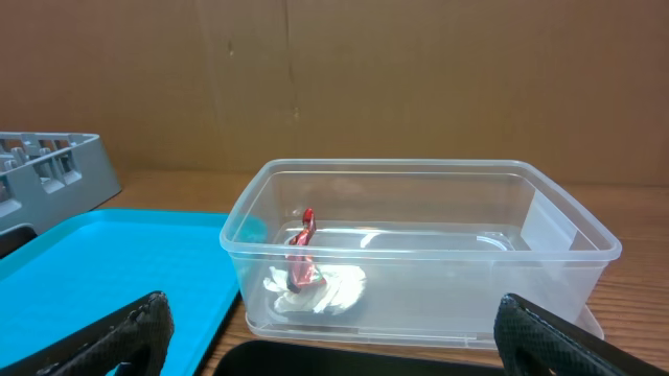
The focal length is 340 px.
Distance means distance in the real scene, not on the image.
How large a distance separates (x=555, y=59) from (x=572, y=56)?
0.023 m

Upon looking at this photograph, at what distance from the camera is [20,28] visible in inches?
23.87

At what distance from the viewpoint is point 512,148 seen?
57.8 centimetres

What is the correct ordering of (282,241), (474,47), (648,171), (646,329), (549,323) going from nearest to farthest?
1. (549,323)
2. (646,329)
3. (282,241)
4. (474,47)
5. (648,171)

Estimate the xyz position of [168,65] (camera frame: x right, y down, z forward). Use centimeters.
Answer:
(-28.8, -21.5, 59.7)

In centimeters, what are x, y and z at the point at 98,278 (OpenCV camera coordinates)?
(-27.0, 10.7, 39.0)

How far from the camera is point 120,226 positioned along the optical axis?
49.4 cm

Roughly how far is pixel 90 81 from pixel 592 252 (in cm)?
79.1

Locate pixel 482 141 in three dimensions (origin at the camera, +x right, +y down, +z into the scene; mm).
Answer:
(259, -77, 581)

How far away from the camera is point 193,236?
465 millimetres

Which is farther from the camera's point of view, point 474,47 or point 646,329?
point 474,47

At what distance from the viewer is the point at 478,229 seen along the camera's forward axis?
442 millimetres

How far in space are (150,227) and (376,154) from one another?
0.387 meters

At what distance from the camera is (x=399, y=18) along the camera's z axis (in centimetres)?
51.6

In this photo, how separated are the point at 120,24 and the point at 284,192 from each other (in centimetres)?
43.8

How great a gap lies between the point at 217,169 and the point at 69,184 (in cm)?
24.3

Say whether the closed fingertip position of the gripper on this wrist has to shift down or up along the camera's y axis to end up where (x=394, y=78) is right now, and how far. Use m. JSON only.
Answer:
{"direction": "up", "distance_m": 0.212}

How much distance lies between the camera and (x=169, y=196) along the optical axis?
0.585 meters

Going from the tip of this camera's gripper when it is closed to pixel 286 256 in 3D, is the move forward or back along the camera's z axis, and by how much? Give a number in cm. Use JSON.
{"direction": "forward", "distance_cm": 16.7}

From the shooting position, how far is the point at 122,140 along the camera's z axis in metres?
0.681

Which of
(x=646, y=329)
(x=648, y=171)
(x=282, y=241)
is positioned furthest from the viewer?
(x=648, y=171)

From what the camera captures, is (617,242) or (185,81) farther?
(185,81)

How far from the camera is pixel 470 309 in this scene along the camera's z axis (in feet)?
0.929

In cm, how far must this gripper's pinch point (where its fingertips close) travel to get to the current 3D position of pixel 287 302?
21.7

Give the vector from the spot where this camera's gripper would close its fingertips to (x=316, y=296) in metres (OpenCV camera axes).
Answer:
(-0.013, 0.059, 0.194)

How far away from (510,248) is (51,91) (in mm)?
842

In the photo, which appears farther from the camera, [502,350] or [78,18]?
[78,18]
